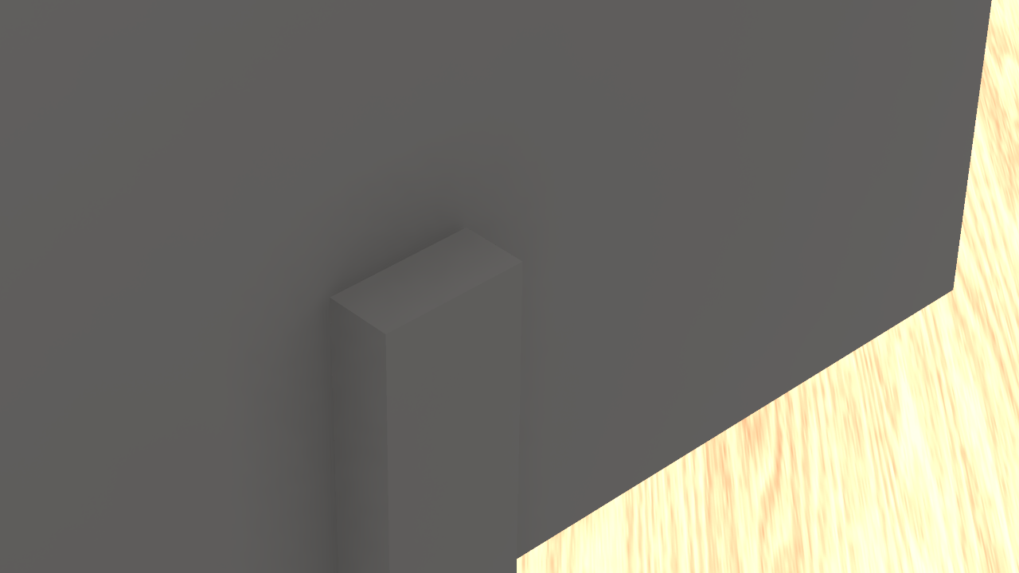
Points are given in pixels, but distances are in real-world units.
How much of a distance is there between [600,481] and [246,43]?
0.276 m

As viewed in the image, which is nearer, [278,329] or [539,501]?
[278,329]

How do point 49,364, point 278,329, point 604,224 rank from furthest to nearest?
point 604,224, point 278,329, point 49,364

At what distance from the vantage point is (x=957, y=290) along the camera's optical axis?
1.292m

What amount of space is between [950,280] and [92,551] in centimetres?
41.7

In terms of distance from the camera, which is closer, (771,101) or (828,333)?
(771,101)

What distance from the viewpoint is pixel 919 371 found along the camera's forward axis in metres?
1.238

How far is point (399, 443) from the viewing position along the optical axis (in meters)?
0.810

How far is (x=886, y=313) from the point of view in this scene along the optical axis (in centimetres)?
103.8

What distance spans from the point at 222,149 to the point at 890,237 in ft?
1.160

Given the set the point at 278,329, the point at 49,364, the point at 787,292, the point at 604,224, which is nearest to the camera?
the point at 49,364

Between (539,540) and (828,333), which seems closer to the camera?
(539,540)

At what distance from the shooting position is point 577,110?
33.26 inches

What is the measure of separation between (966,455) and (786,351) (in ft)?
0.724

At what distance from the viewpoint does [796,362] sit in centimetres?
100.6

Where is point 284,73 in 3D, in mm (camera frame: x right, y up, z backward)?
(-62, 59, -744)

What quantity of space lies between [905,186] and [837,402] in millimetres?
231

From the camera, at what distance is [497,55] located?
80.5cm

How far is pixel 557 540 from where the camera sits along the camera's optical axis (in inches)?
44.80

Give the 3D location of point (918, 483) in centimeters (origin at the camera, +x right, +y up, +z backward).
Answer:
(17.8, -8.6, -117.2)

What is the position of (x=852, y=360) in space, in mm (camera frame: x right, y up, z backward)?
(158, -34, -1244)

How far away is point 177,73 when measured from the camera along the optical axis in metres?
0.716

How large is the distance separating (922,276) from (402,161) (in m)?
0.315
